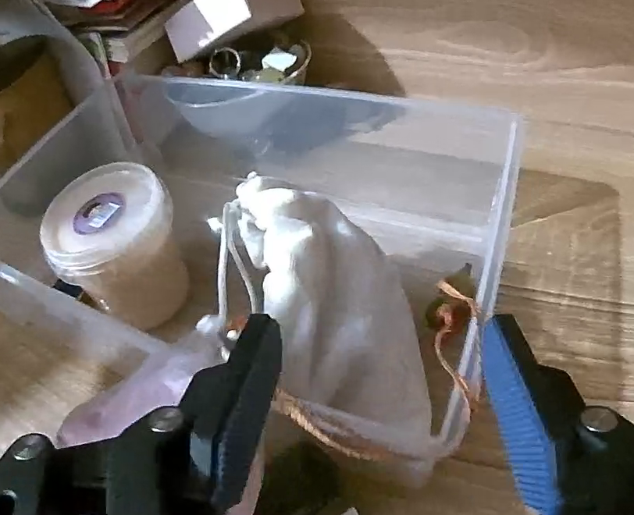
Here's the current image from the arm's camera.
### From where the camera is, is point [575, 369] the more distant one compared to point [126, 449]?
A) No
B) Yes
B

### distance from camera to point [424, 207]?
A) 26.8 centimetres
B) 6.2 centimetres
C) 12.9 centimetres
A

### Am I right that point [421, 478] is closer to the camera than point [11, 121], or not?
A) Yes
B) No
A

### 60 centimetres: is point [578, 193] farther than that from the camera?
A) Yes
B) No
B

